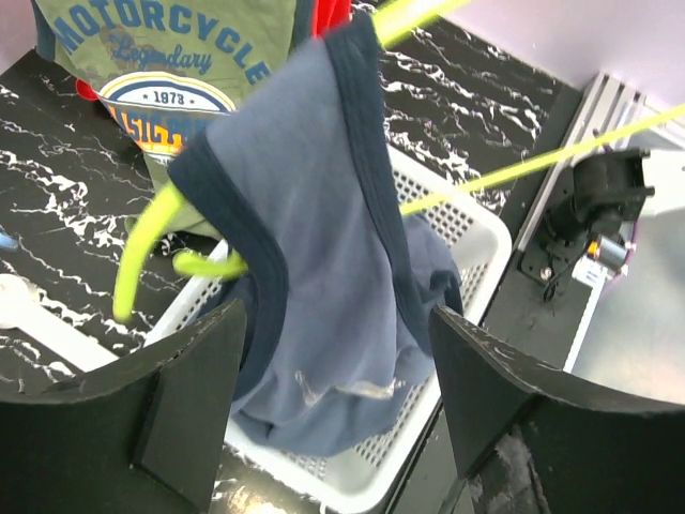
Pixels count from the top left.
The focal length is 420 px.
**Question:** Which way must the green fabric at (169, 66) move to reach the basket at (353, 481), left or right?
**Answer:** right

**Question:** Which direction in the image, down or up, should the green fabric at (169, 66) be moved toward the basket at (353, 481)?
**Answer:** down

